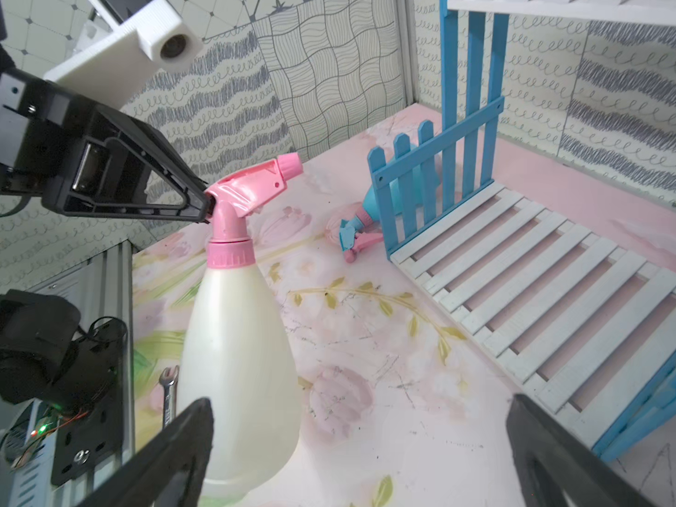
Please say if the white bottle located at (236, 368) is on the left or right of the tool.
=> left
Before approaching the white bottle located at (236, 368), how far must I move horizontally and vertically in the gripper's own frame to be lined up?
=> 0.077 m to the left, 0.068 m down
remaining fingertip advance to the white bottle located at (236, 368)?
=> 0.078 m
